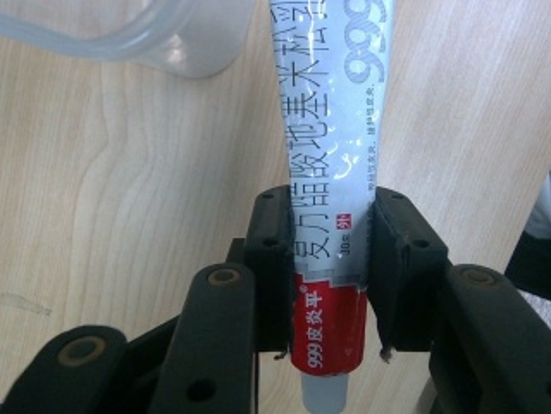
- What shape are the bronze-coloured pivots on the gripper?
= They are round.
- Quick check: how far is the silver-white tube located at (326, 130) from the point at (202, 202) in meters?
= 0.150
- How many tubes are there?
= There is one tube.
- Depth to the silver-white tube located at (326, 130), please. Measure in meters.
= 0.085
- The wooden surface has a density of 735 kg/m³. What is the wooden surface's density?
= The wooden surface's density is 735 kg/m³.
- what is the distance from camera to the point at (393, 97) minus the distance to the point at (322, 235)
Measure in meters.
= 0.105
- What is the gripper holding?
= It is holding a silver-white and red tube with Chinese writing on it.
